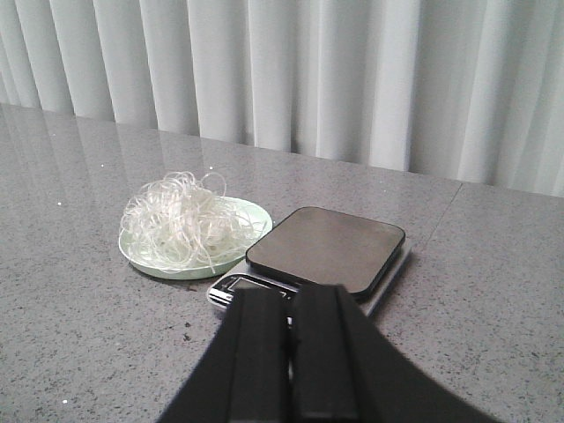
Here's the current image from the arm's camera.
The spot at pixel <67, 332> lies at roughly 16in from the camera.
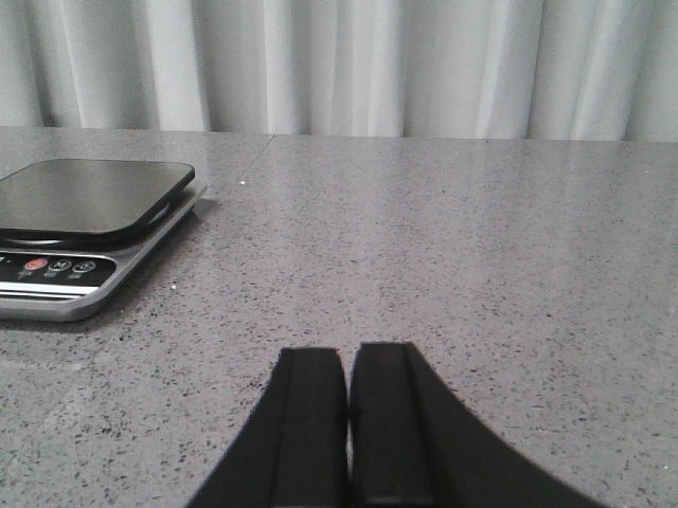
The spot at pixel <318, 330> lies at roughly 12in from the camera.
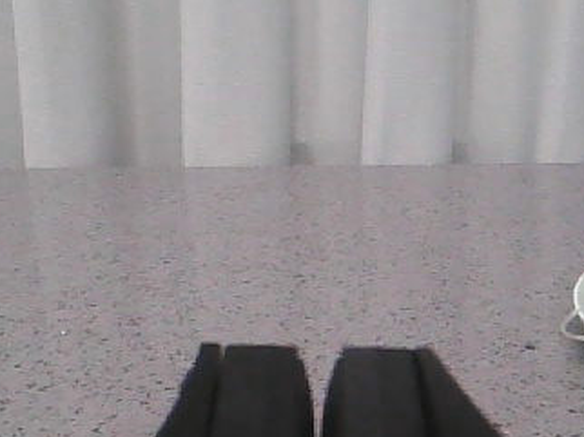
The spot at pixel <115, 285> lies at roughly 19in from the camera.
